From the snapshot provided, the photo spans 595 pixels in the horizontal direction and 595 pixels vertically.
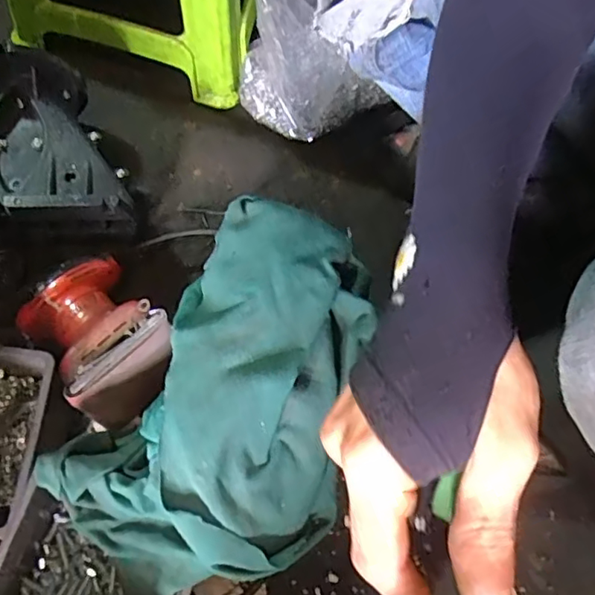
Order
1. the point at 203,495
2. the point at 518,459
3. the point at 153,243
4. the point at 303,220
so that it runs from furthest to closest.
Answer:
the point at 153,243, the point at 303,220, the point at 203,495, the point at 518,459

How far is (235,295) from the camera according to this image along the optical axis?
39.4cm

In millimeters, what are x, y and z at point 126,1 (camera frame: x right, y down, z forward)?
(-294, -505, 981)

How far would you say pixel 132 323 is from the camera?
466 mm

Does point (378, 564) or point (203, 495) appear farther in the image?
point (203, 495)

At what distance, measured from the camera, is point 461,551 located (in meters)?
0.212

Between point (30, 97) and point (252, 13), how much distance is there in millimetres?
272

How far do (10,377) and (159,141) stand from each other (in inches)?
11.43

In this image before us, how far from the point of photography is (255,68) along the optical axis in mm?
677

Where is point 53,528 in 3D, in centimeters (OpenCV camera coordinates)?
(-18.8, 17.8, 43.7)

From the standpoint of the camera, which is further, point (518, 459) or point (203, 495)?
point (203, 495)

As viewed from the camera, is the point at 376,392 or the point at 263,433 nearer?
the point at 376,392

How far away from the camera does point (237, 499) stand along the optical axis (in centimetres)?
35.8

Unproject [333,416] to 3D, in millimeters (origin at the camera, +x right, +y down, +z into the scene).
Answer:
(14, 49, 239)

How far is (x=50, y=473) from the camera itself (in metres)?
0.389

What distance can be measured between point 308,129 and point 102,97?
23.5 cm

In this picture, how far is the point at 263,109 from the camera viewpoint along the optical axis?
685mm

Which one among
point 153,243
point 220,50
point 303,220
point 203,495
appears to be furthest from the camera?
point 220,50

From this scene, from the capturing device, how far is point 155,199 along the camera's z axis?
59.4cm

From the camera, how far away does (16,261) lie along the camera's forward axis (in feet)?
1.782

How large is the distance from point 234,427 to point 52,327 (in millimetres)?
220

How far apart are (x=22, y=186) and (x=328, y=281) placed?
31.5 cm

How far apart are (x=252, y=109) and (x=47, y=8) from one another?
247 mm
